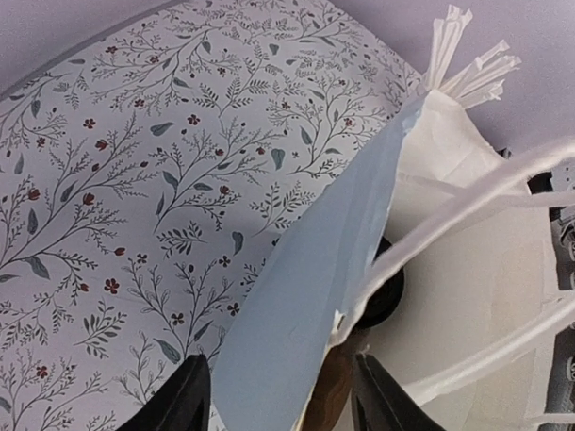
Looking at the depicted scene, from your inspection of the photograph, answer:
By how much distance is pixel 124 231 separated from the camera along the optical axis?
326 mm

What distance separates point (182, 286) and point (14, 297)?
198 millimetres

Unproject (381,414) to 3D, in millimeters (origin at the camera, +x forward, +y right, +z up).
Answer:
(66, 23, -48)

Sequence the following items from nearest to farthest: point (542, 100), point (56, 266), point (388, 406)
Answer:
point (388, 406) → point (56, 266) → point (542, 100)

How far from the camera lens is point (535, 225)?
0.566 feet

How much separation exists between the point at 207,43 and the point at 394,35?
44.3cm

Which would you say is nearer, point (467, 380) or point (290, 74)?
point (467, 380)

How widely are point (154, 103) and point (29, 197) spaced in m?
0.206

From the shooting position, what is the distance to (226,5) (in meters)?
0.516

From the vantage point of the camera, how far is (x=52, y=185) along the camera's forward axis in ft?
1.015

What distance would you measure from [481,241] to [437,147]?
0.087m

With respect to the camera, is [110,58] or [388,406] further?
[110,58]

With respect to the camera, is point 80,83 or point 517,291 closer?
point 517,291

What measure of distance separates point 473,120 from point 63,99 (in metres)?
0.851

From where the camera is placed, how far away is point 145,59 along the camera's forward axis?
414 mm

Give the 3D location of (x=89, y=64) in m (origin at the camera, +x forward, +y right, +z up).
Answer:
(0.379, -0.295, 0.223)

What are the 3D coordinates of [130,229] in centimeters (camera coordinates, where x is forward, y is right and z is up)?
(32.9, -17.4, -1.6)

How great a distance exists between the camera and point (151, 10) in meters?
0.453

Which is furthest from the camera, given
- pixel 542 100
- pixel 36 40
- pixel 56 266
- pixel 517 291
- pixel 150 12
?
pixel 542 100

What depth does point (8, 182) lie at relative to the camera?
0.945ft

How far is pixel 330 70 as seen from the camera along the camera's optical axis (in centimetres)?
53.2

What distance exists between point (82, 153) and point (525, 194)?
0.452m

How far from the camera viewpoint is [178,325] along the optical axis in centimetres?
31.2
